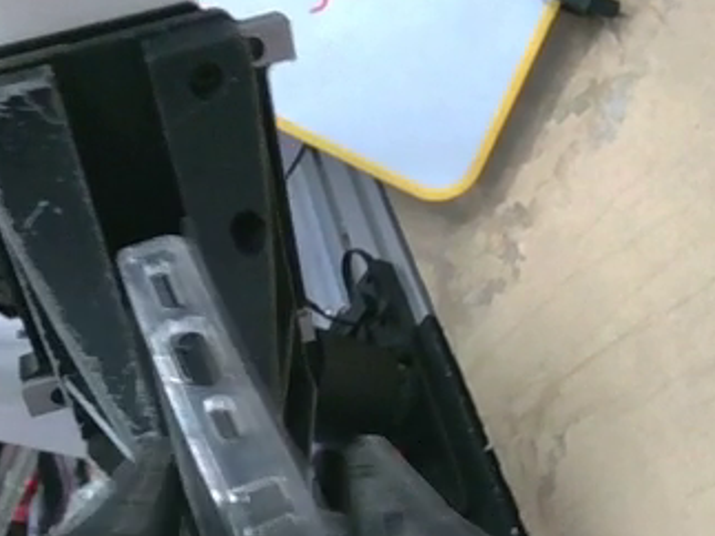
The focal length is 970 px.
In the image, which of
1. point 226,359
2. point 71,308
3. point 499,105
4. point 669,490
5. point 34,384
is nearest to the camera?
point 226,359

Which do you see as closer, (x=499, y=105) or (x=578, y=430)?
(x=578, y=430)

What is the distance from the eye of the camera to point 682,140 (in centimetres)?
42.3

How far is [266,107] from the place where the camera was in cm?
22.4

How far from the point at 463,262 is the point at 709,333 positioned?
18.4 cm

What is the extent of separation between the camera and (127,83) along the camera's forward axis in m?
0.20

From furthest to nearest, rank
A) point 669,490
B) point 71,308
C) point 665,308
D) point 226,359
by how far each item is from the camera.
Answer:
1. point 665,308
2. point 669,490
3. point 71,308
4. point 226,359

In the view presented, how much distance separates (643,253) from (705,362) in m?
0.06

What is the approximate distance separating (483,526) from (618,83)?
0.22 meters

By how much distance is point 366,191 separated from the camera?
0.67 m

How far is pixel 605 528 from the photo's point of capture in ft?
1.29

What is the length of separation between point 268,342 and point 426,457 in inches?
12.21

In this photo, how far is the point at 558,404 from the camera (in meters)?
0.44

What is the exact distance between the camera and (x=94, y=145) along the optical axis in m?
0.21

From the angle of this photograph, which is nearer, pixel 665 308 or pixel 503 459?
pixel 665 308

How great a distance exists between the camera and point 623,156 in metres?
0.45

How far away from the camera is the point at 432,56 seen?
51.6cm

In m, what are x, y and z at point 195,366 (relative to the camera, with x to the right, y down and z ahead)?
(-0.023, 0.014, 0.133)

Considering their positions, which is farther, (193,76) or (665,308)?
(665,308)

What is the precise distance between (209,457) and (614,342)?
0.33 m

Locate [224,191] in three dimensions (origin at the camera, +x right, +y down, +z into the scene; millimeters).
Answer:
(-28, -16, 203)

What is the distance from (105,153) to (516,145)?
355 millimetres

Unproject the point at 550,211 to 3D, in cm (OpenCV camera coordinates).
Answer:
(9.4, -2.7, 48.8)
